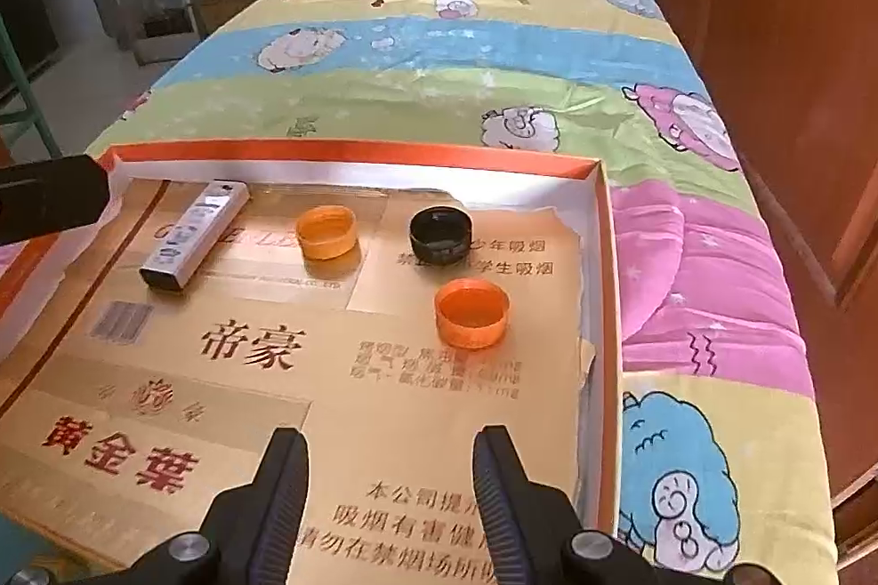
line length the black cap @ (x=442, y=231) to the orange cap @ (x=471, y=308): 46 millimeters
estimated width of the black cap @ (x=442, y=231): 29 millimeters
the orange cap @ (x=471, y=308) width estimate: 30 millimeters
